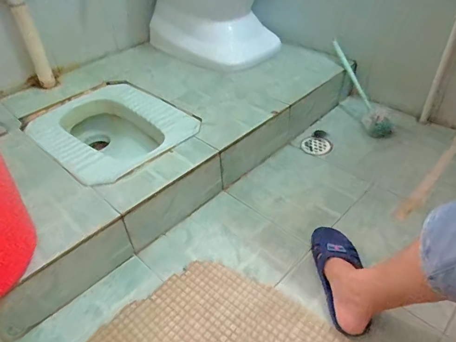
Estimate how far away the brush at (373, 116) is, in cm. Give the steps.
Edge pixels: (332, 40), (393, 131)
Physical size across the line of sight ~ 36.6 cm
Apparent size = sqrt((393 - 332)**2 + (131 - 40)**2) = 110 px
Focal length ~ 360 px
Depth = focal length * physical size / apparent size = 360 * 36.6 / 110 = 119.8 cm
